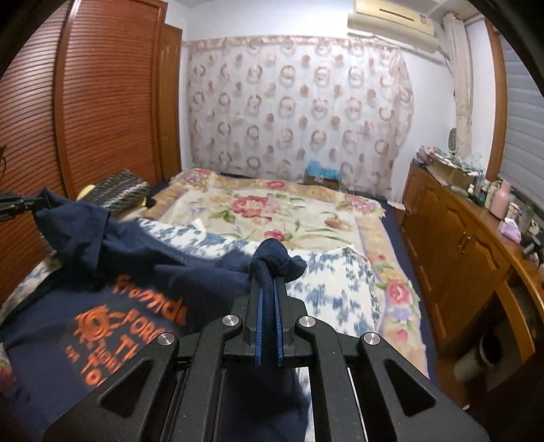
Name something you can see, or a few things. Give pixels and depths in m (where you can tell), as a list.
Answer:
- floral bedspread (289, 210): 1.121 m
- wooden cabinet (459, 244)
- T-shirt (136, 272)

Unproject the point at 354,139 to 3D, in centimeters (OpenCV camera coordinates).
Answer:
(82.5, -80.3, 172.1)

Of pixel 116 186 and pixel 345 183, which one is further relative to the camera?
pixel 345 183

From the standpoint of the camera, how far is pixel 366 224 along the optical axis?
1.043 m

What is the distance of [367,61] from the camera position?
4.249 feet

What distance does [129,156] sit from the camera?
1.014m

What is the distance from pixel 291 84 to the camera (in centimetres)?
163.2

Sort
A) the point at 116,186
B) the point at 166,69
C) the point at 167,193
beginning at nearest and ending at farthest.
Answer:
1. the point at 116,186
2. the point at 167,193
3. the point at 166,69

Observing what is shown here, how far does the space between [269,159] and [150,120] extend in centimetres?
124.1

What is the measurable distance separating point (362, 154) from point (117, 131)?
1961 millimetres

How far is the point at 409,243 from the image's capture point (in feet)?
5.168

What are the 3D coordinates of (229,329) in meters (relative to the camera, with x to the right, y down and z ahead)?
(-0.014, 0.039, 0.072)

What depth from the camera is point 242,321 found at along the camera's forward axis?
7.7 centimetres

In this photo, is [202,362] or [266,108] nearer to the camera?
[202,362]

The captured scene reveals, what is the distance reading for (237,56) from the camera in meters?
1.572

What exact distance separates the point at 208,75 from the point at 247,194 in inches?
60.12

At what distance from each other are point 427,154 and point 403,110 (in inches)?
19.32

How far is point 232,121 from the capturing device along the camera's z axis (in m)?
1.939
